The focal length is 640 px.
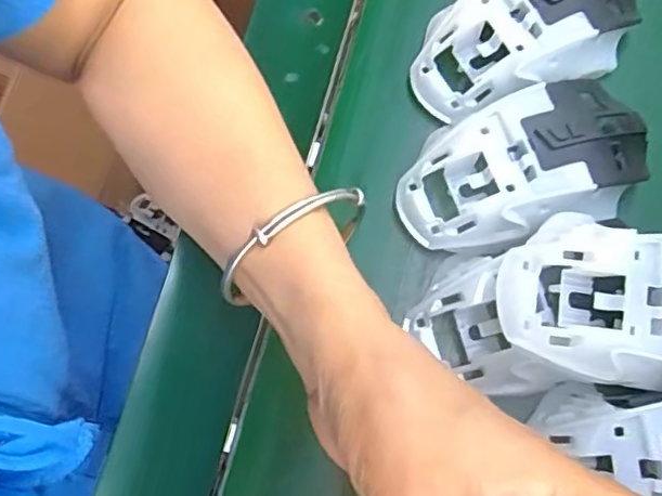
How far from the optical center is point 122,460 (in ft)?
0.955

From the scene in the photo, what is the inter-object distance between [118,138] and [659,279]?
9.16 inches

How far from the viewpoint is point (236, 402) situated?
0.982ft

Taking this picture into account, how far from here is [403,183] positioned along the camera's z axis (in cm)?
30.5

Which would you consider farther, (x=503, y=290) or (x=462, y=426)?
(x=503, y=290)

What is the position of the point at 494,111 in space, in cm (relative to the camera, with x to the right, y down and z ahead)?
(7.3, -6.1, 29.0)

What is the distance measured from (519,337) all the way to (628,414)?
5.4 cm

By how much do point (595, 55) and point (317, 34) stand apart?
0.444 ft

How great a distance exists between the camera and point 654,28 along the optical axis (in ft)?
1.096

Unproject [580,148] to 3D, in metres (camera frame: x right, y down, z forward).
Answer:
(0.107, -0.043, 0.279)

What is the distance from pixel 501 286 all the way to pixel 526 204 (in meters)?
0.043

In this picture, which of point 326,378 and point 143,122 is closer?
point 326,378

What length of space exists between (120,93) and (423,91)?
144 mm

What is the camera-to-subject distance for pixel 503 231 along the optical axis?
0.286m

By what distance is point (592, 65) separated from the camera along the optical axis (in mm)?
310

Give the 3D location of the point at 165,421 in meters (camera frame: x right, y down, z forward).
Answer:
(-0.077, 0.080, 0.297)

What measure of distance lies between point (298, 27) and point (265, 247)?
149mm

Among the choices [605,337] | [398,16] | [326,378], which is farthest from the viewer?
[398,16]

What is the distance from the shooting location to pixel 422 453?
7.21 inches

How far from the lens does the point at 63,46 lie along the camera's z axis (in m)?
0.278

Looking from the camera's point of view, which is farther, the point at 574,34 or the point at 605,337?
the point at 574,34

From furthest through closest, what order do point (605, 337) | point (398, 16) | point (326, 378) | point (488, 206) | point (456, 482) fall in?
point (398, 16)
point (488, 206)
point (605, 337)
point (326, 378)
point (456, 482)

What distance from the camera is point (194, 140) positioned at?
0.253m
